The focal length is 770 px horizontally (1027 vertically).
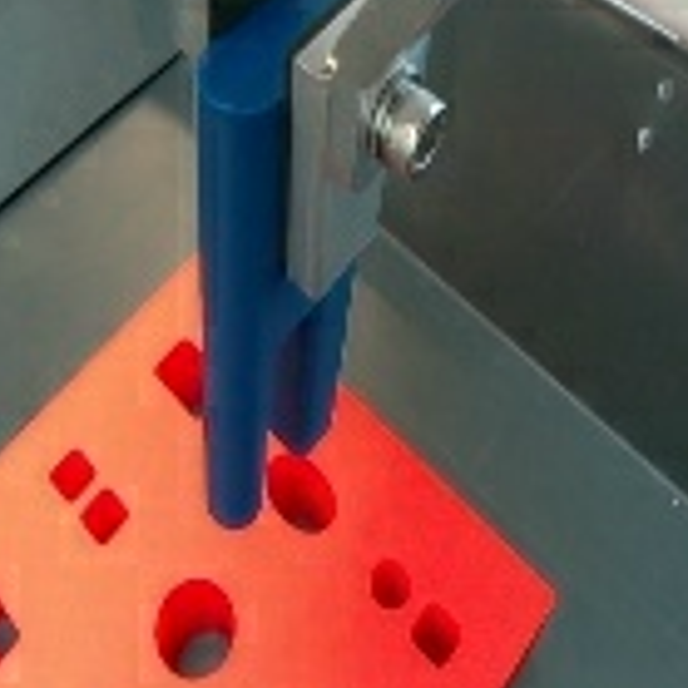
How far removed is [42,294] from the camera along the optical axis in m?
0.472

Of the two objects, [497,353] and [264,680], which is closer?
[264,680]

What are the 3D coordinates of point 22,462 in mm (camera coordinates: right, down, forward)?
(-159, 44, 364)

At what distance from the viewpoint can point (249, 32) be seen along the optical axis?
0.126 metres

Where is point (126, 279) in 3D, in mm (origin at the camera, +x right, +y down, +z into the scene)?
(-139, -31, 481)

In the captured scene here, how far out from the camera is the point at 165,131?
0.543m

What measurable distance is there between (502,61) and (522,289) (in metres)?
0.097

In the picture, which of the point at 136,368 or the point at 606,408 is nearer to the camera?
the point at 136,368

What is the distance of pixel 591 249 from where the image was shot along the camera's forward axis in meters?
0.421

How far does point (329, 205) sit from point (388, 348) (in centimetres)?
34.1

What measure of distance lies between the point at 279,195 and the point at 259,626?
236 millimetres

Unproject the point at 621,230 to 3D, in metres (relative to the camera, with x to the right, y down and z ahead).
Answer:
(0.137, -0.043, 0.408)

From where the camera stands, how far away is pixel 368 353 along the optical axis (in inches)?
18.20

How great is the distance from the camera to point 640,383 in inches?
16.81

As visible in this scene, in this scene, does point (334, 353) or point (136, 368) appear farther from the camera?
point (136, 368)

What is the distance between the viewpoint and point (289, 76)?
121 mm

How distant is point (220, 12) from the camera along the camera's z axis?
0.123 m

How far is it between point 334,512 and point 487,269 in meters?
0.159

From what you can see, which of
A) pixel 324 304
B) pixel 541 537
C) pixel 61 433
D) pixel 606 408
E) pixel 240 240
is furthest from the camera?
pixel 606 408

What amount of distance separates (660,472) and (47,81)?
429 mm

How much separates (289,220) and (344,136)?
0.068 feet

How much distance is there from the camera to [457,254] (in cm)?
47.7

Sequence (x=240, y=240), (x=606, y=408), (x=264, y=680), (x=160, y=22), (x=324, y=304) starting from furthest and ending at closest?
(x=160, y=22) → (x=606, y=408) → (x=264, y=680) → (x=324, y=304) → (x=240, y=240)
